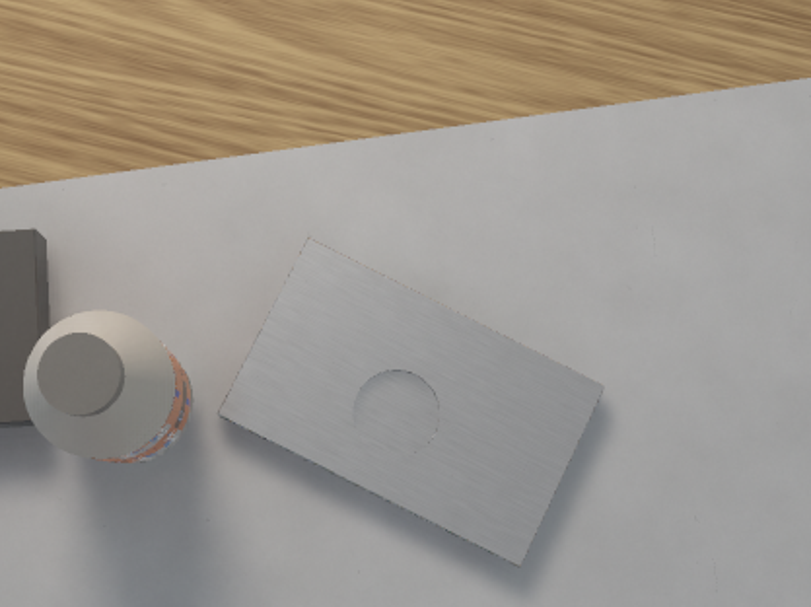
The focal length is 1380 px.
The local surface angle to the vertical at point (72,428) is 28 deg.
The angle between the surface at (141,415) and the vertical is 28 deg.
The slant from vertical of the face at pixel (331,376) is 90 deg.
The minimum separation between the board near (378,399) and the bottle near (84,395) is 0.013 meters.
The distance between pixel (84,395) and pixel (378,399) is 0.180 meters.
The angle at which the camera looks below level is 81 deg.
